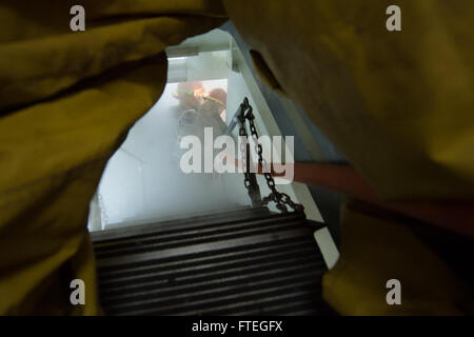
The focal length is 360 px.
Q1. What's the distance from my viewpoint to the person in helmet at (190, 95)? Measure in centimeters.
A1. About 354.7 cm

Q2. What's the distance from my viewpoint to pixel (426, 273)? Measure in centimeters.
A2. About 110.3 cm

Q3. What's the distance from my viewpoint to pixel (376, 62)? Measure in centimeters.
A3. About 92.3 cm

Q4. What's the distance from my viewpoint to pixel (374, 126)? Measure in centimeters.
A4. About 93.6 cm

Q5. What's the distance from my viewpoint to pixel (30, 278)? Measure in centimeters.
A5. About 97.1 cm

